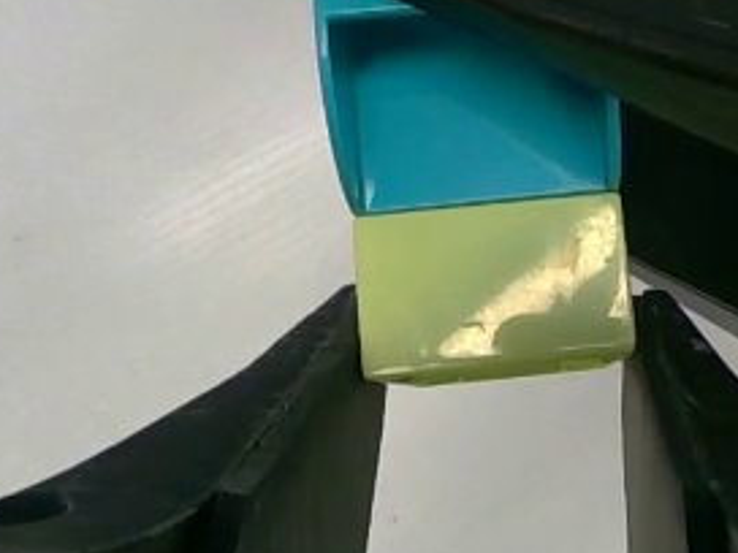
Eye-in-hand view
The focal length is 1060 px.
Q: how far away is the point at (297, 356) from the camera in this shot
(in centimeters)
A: roughly 11.9 cm
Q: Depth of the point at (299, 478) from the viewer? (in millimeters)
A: roughly 100 mm
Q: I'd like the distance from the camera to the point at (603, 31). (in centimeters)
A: roughly 9.3 cm
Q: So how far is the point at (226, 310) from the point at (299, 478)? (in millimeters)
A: roughly 243 mm
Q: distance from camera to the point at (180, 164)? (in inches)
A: roughly 13.5 in
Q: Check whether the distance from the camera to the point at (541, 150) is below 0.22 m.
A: yes
